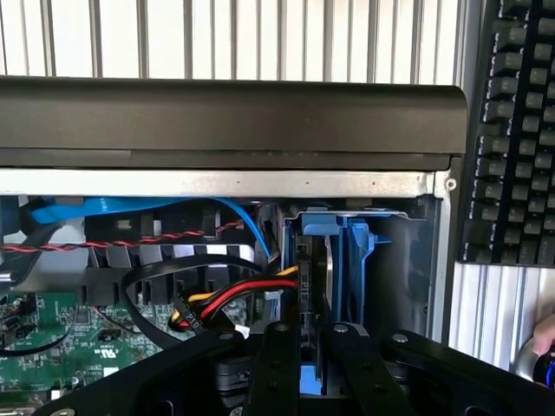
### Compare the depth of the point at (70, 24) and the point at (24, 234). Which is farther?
the point at (70, 24)

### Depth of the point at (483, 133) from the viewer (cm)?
29.3 cm

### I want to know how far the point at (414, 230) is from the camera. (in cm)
17.9 cm

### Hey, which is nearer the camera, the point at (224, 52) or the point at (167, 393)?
the point at (167, 393)

